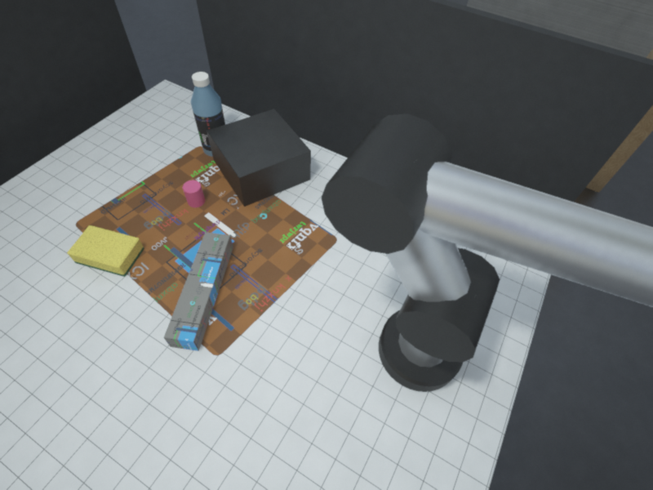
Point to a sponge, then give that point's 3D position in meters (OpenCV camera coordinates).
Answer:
(106,251), at (-0.375, 0.010, 0.676)

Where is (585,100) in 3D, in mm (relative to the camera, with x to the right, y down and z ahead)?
(473, -263, 724)

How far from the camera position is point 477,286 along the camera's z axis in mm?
465

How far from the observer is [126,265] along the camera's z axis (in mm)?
680

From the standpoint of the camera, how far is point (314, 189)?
32.60 inches

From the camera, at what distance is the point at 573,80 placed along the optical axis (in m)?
0.711

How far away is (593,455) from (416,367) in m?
0.953

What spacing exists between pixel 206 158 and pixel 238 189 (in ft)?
0.530

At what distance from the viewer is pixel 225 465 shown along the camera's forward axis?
52.6 centimetres

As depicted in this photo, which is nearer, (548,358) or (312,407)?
(312,407)

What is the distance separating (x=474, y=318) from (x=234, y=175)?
1.643 ft

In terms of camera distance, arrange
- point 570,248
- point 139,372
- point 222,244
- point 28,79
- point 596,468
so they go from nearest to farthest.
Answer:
point 570,248 < point 139,372 < point 222,244 < point 28,79 < point 596,468

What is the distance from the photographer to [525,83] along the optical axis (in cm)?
75.6

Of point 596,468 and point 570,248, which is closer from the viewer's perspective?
point 570,248

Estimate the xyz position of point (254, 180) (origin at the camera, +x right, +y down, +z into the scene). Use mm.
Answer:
(-137, -121, 752)

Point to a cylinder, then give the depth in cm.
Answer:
[193, 193], 75.2 cm

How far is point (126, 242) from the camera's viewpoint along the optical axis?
688 mm

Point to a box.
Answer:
(259, 156)

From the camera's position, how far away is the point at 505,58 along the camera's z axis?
2.438 ft

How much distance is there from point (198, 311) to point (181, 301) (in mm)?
34
